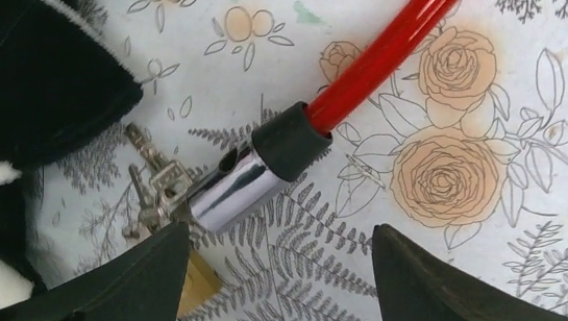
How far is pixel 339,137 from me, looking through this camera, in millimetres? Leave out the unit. 176
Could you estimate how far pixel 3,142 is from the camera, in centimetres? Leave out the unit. 15.1
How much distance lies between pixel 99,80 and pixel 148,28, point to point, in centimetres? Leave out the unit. 3.8
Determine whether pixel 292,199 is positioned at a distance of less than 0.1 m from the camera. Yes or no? No
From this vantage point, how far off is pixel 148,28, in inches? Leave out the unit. 7.3
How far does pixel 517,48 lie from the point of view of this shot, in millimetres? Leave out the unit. 150
